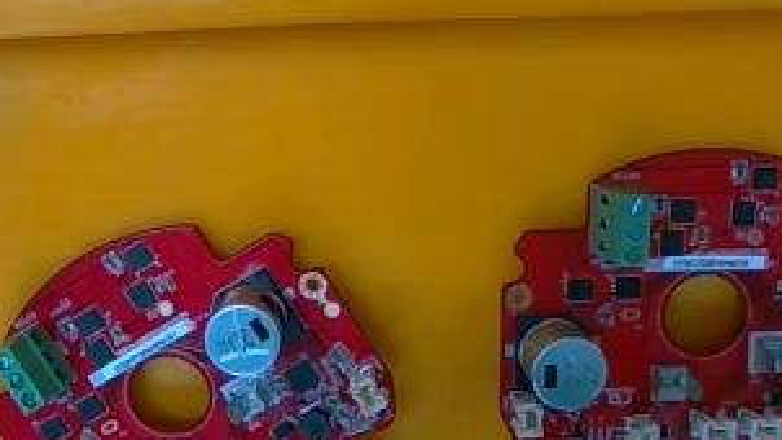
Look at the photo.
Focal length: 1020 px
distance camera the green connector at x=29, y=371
The green connector at x=29, y=371 sits about 0.222 m away.

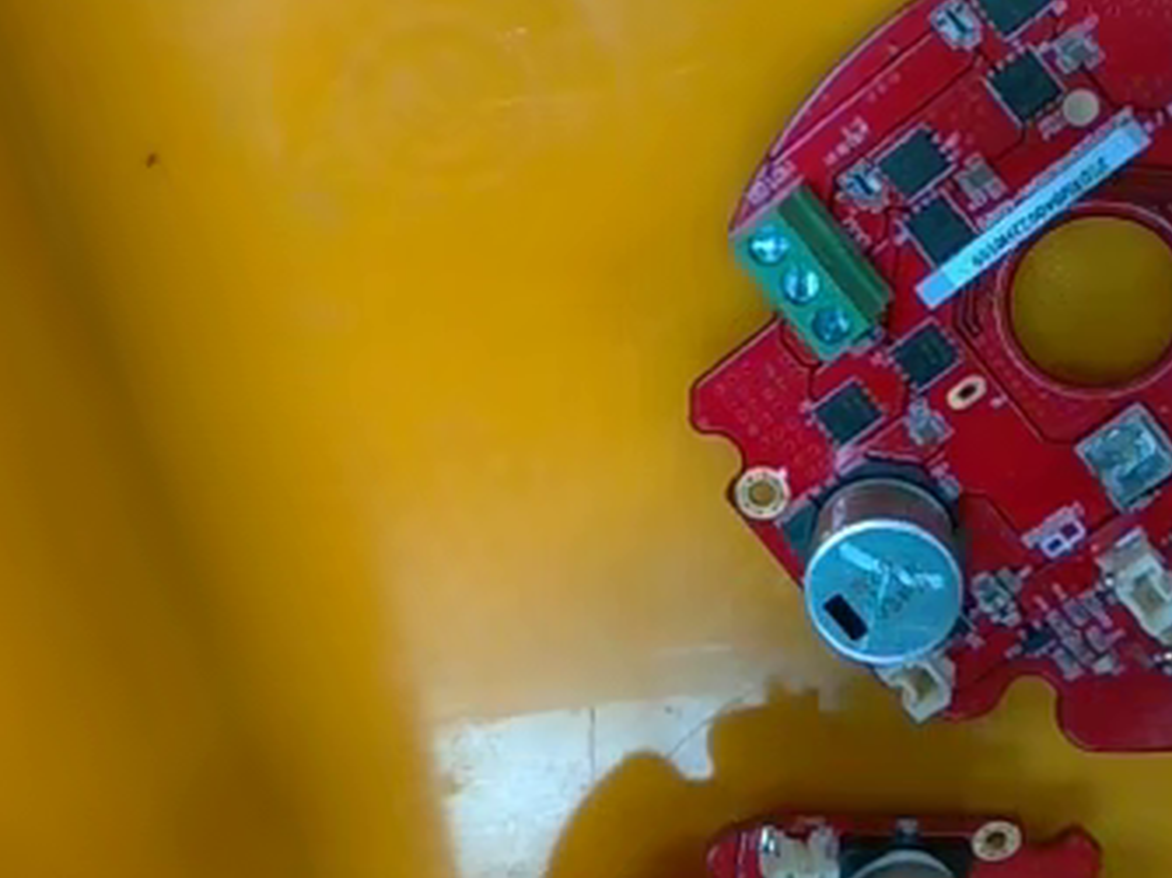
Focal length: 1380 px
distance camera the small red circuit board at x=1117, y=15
The small red circuit board at x=1117, y=15 sits about 0.139 m away.

